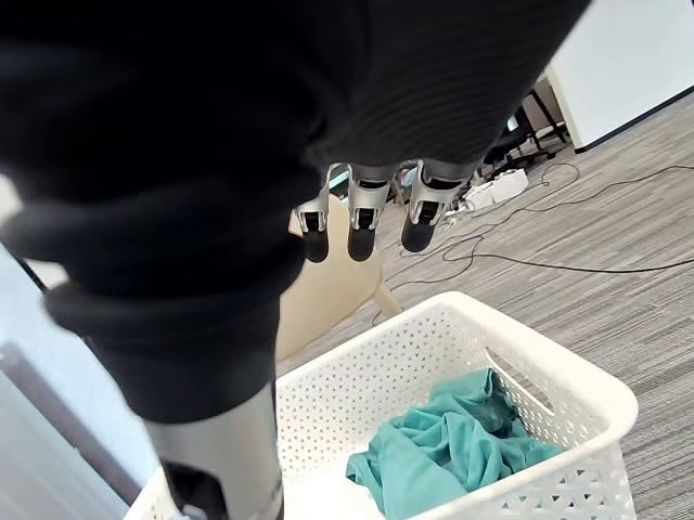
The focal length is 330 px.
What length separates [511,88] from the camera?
0.188 ft

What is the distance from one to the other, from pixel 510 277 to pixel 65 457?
1405mm

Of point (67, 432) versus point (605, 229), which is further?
point (605, 229)

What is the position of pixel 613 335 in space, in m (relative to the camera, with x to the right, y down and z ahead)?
(0.673, 0.152, 0.794)

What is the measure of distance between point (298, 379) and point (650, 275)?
3.470 ft

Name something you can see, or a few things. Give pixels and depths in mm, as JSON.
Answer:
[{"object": "clothes", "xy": [444, 450], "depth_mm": 266}]

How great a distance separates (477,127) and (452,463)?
0.262m

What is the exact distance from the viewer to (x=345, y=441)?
1.241 feet

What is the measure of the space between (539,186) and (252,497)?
237.8cm

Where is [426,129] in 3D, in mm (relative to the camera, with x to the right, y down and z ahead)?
(18, -29, 66)

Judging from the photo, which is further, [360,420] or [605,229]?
[605,229]

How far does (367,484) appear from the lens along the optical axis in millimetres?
308

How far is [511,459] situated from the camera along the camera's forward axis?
23.2 cm

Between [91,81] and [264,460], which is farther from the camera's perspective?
[264,460]

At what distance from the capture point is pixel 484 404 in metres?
0.277

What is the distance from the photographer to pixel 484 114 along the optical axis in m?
0.063

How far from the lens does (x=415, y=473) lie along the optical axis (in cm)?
25.8

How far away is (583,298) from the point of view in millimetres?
978
